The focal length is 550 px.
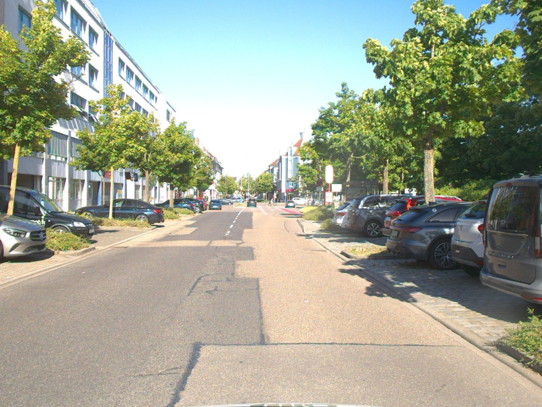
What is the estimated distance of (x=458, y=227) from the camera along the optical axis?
10.7m

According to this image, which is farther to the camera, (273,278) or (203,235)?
(203,235)

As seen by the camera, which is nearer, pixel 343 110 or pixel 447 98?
pixel 447 98

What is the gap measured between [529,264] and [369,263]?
21.6 feet

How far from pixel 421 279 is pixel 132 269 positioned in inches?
231

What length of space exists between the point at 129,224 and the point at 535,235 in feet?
73.7

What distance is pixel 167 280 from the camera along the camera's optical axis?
10.0 m

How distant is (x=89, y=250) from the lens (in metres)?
15.6

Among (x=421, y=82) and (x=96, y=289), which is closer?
(x=96, y=289)

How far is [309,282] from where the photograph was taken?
1008 centimetres

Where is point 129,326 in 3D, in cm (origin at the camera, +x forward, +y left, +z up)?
(649, 168, -139)

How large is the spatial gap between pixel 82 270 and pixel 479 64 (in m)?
9.94

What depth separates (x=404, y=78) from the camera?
14845mm

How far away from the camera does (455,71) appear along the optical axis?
14428mm

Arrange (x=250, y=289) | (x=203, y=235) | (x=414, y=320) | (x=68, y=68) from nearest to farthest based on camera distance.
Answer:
(x=414, y=320), (x=250, y=289), (x=68, y=68), (x=203, y=235)

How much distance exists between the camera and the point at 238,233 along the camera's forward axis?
76.3 ft

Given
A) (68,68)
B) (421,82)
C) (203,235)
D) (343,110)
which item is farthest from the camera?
(343,110)

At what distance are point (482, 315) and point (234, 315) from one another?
330 cm

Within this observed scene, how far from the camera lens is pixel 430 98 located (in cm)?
1375

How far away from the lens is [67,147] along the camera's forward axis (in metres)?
46.5

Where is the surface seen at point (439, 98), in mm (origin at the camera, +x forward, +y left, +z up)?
(14494, -4465, 2631)

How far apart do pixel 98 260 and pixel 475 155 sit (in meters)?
37.5

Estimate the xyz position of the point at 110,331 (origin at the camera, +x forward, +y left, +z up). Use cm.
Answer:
(619, 182, -139)
